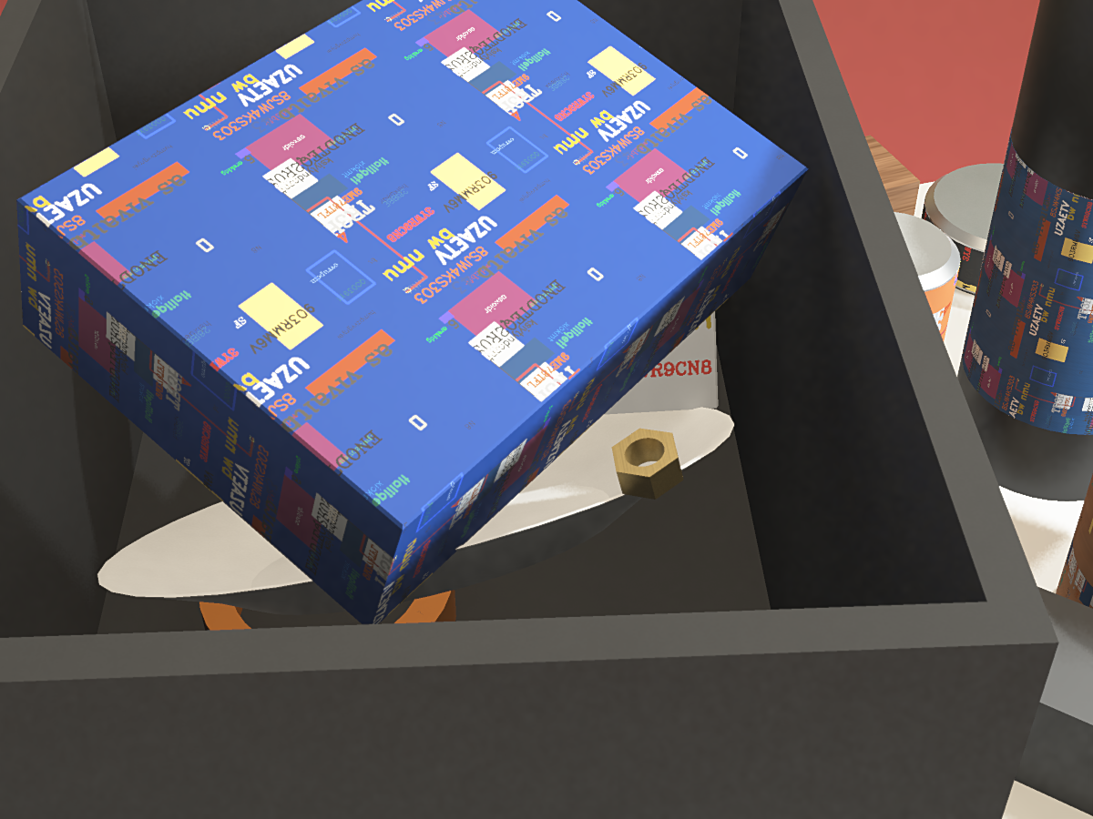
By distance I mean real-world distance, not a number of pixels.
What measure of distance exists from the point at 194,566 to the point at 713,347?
0.21m

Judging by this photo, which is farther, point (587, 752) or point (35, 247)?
point (35, 247)

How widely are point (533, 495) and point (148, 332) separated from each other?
8.71 inches

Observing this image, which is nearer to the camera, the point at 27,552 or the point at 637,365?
the point at 637,365

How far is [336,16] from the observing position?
0.49 meters

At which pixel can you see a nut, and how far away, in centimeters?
(646,451), 48.0 centimeters

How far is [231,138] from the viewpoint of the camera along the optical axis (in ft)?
1.48

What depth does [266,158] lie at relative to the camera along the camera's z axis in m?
0.45

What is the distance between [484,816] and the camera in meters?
0.37

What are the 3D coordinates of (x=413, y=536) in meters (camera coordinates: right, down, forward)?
(-0.035, 0.033, 0.403)

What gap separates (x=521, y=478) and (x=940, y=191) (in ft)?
1.42

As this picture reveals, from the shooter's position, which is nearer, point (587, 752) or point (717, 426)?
point (587, 752)

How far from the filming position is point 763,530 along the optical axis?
0.65 meters

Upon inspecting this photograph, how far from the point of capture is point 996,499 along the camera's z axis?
37.5cm

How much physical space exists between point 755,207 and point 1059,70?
6.52 inches

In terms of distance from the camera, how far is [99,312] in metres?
0.43

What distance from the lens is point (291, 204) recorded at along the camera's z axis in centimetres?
44.2

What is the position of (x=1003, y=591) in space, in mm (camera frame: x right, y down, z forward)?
(104, 42, 352)
